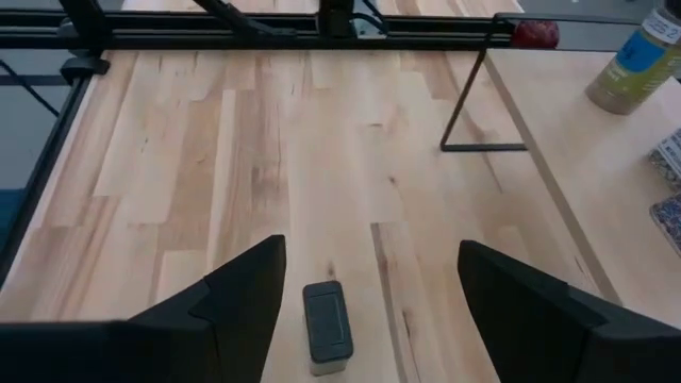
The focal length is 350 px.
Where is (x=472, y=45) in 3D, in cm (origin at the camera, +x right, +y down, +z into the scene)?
(23.1, -26.2, 60.2)

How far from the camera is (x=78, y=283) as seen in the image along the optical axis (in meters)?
0.334

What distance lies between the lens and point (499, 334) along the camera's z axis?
0.084m

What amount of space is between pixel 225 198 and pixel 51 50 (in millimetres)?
403

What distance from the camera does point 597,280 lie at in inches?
9.11

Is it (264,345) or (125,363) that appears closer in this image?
(125,363)

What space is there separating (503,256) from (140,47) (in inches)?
24.27

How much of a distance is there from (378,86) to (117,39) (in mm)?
406

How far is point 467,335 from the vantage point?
339 mm

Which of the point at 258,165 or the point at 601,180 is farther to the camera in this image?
the point at 258,165

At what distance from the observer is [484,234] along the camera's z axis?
40.5 cm

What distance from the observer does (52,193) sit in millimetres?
386

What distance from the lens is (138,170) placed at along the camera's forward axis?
0.412 meters

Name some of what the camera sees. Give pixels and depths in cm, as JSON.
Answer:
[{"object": "dark pepper tin", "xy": [327, 323], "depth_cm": 25.5}]

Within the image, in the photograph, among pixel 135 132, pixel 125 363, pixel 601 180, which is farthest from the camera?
pixel 135 132

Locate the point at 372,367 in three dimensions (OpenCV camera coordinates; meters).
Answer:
(0.029, 0.160, 0.316)

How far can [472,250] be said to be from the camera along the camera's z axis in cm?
9.8

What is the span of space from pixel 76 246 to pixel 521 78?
0.483 meters
